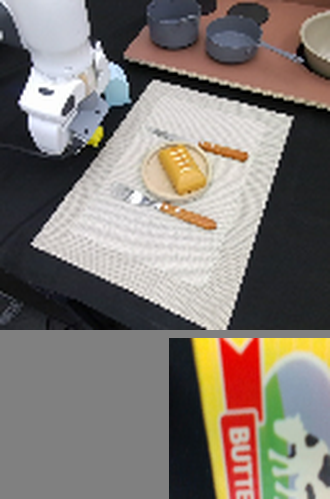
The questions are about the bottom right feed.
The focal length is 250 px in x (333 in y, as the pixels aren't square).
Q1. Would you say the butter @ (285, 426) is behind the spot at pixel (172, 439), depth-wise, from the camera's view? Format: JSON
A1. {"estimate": false}

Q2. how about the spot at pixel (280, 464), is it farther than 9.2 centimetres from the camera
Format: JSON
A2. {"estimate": false}

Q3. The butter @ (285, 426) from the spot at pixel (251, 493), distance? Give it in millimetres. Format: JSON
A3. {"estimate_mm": 17}

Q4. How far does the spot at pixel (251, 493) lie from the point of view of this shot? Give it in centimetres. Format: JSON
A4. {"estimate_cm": 7}

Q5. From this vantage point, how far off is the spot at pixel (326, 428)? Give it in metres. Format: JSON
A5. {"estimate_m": 0.06}

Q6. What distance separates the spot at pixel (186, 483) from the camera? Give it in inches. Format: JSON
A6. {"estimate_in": 4}

